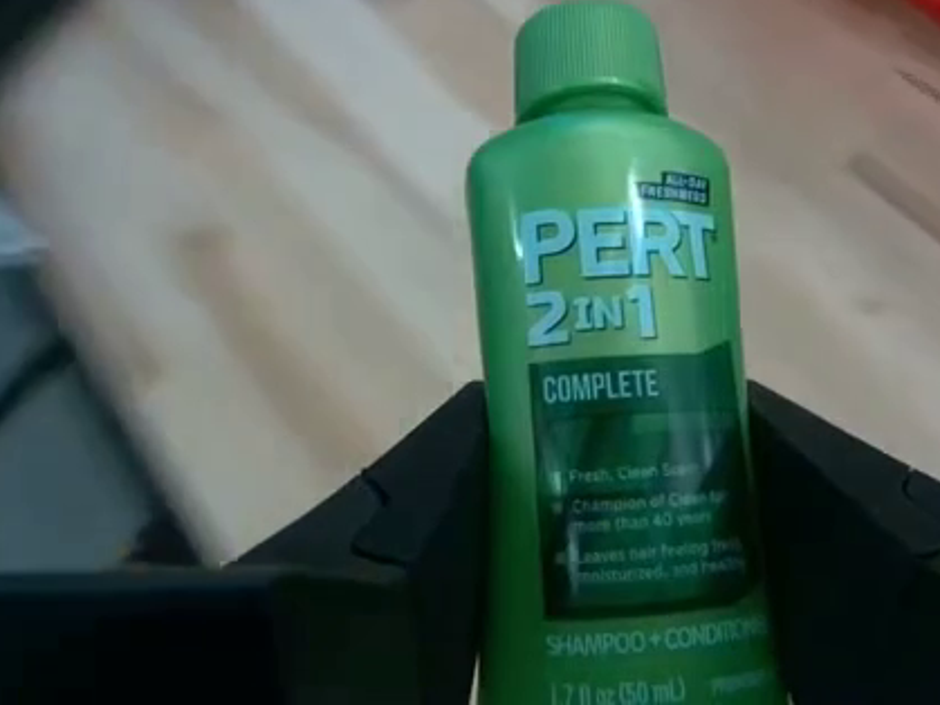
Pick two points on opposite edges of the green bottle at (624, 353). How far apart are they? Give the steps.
Real size: about 2.9 cm
Endpoints: (480, 356), (740, 351)
Apparent size = sqrt((740 - 480)^2 + (356 - 351)^2) = 260 px
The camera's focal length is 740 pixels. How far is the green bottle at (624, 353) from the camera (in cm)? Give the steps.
Distance = focal length * real size / apparent size = 740 * 2.9 / 260 = 8.3 cm
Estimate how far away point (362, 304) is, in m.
0.316
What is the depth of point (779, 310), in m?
0.275
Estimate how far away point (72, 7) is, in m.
0.399
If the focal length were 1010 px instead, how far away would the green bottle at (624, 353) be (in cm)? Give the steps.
Distance = focal length * real size / apparent size = 1010 * 2.9 / 260 = 11.3 cm
